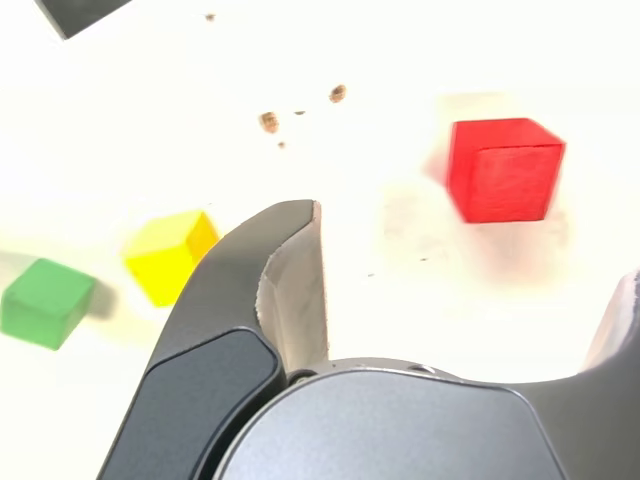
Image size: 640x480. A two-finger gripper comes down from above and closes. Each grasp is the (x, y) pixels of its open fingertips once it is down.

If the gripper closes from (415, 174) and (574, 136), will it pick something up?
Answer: Yes

